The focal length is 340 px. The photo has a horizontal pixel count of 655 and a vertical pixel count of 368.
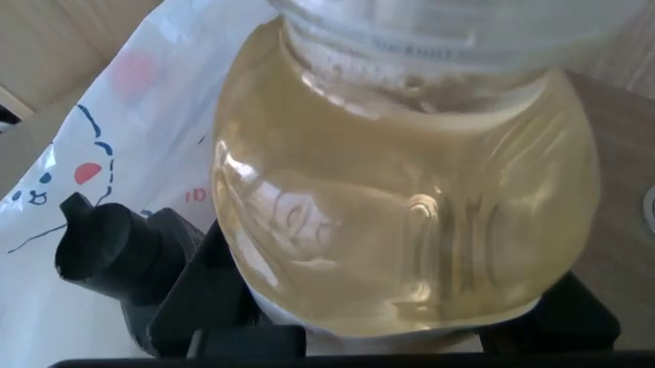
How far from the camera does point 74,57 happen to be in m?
0.448

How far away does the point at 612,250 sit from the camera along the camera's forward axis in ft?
0.666

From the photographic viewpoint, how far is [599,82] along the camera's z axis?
0.263m

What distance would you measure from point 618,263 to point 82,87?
616 mm

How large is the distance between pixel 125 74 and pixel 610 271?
285 millimetres

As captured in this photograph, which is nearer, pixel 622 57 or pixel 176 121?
pixel 176 121

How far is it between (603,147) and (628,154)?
0.60 inches

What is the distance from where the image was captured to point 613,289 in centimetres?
19.0

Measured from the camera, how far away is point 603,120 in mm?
260

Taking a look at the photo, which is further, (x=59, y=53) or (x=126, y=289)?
(x=59, y=53)

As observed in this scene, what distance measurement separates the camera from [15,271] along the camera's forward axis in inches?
5.94

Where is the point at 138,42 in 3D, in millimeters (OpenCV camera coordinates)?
(-90, -67, 159)

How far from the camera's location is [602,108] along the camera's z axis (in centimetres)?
26.5

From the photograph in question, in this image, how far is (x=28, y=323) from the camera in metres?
0.162

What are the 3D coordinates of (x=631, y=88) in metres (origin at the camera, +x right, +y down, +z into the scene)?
(0.222, -0.068, 0.242)

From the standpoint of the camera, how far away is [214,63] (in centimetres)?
17.8

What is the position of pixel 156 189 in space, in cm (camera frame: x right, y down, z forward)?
(-9.7, 0.5, 18.9)

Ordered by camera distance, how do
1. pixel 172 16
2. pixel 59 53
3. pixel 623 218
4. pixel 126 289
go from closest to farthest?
pixel 126 289
pixel 172 16
pixel 623 218
pixel 59 53

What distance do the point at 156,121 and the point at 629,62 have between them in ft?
1.024

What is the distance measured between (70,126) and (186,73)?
5.7 cm

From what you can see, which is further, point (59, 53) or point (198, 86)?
point (59, 53)

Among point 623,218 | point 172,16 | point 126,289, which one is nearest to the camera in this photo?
point 126,289

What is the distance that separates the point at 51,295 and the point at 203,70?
0.461 feet
